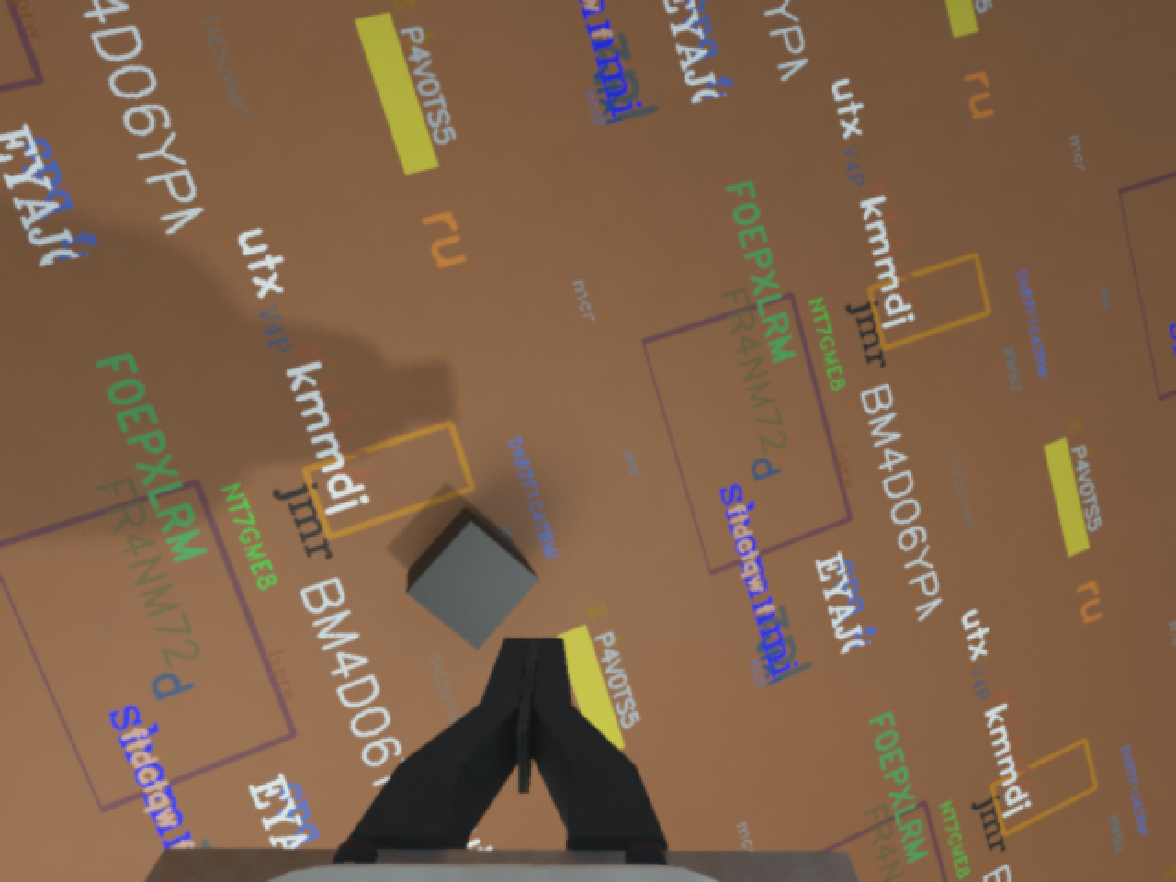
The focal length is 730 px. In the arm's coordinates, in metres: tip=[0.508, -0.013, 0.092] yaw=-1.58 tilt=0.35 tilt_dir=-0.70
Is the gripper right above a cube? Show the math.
Cube: at (471, 577)
Where the gripper would land: (486, 550)
Error right in the image ≈ -0.005 m
Error up in the image ≈ -0.009 m
Image right, in the arm's axes = (cos(yaw), sin(yaw)) = (cos(-1.58), sin(-1.58)) = (-0.009, -1.000)
Image up, in the arm's axes = (-sin(yaw), cos(yaw)) = (1.000, -0.009)
Move = error right * image right + error up * image up = -0.005 * (-0.009, -1.000) + (-0.009) * (1.000, -0.009) = (-0.009, 0.005) m
New position = tip + move = (0.508, -0.013) + (-0.009, 0.005) = (0.499, -0.008) m
Length of the move = sqrt((-0.009)^2 + 0.005^2) = 0.010 m
Lined up (within 0.02 m)? 0.010 < 0.02, so yes
